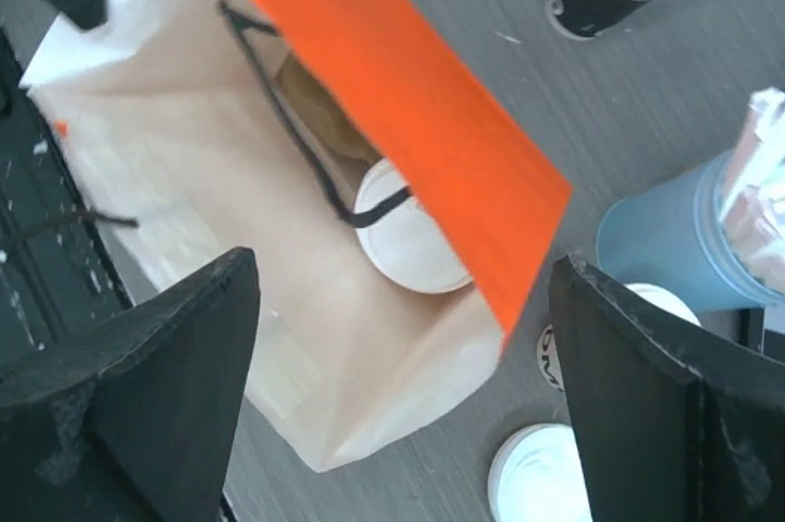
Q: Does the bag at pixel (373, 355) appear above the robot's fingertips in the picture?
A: No.
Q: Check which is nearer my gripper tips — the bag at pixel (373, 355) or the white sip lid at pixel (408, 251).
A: The bag.
